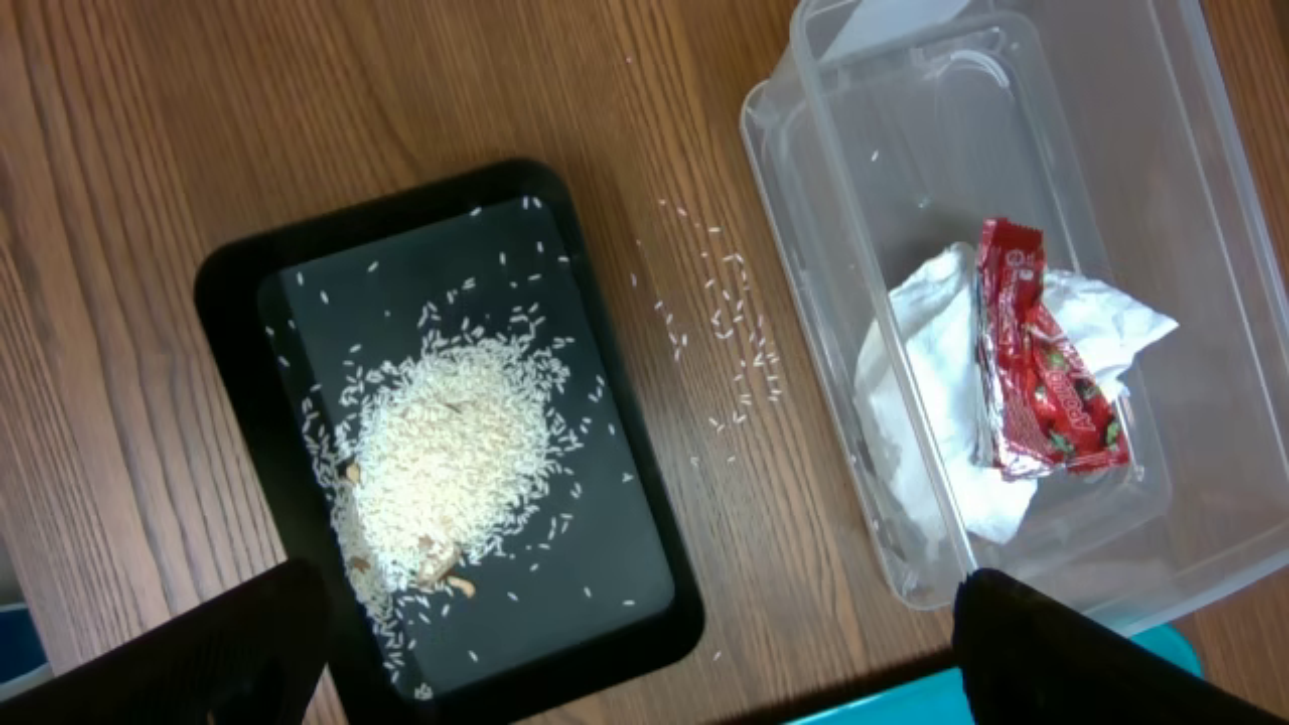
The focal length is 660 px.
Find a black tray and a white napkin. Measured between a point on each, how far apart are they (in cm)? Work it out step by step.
Black tray: pixel (516, 655), depth ≈ 36.6 cm
White napkin: pixel (1112, 325), depth ≈ 34.3 cm
Offset across the image ≈ 36.9 cm
Depth offset = 36.6 - 34.3 = 2.3 cm
Total distance = √(offset across the image² + depth offset²) = √(36.9² + 2.3²) = 37.0 cm
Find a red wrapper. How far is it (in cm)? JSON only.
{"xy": [1050, 423], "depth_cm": 33.2}
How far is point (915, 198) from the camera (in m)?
0.38
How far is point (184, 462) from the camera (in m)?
0.35
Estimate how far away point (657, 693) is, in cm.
37.8
